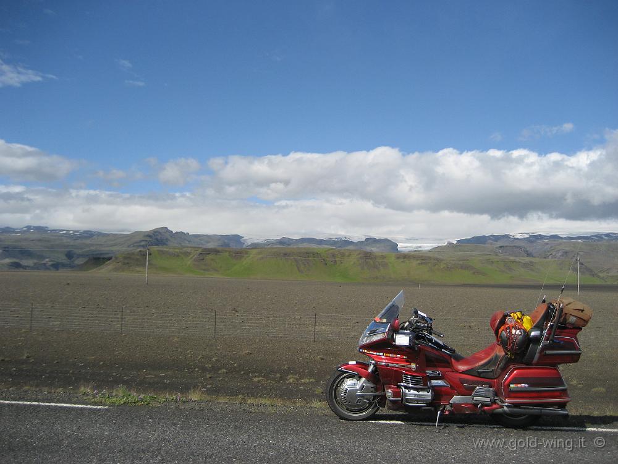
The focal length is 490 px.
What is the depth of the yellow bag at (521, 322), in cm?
716.0
